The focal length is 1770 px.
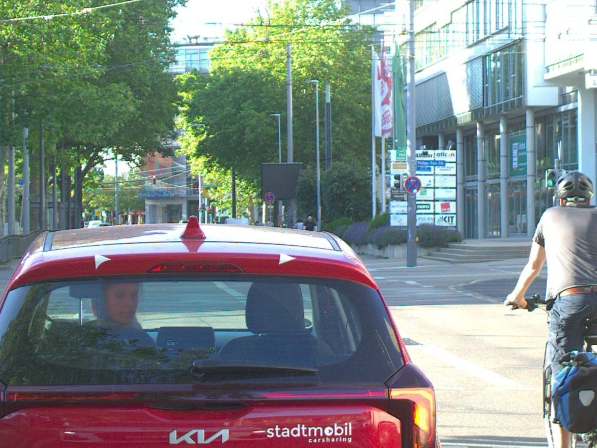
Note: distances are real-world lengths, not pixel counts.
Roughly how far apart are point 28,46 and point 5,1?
1.92 metres

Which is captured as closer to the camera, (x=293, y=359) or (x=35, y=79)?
(x=293, y=359)

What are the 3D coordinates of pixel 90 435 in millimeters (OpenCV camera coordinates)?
(-593, 599, 5054)

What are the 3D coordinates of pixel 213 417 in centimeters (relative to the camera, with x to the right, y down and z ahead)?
(-25, 56, 513)

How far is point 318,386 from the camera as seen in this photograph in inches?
203

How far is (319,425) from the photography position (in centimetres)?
512

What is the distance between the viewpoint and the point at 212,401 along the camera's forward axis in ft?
16.7

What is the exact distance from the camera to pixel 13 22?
6198cm

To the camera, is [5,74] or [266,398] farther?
[5,74]

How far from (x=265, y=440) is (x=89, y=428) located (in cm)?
51

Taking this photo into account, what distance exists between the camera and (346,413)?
5.22 meters

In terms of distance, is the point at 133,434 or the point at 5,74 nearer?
the point at 133,434

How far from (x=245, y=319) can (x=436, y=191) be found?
55.0 meters

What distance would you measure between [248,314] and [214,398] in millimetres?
371

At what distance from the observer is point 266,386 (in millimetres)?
5205

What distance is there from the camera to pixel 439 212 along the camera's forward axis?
68837 mm

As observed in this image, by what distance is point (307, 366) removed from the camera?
17.0 feet

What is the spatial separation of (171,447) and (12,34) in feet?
198

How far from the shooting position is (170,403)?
5102 millimetres

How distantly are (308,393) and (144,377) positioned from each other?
49cm

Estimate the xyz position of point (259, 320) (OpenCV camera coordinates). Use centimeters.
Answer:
(-12, 29, 529)
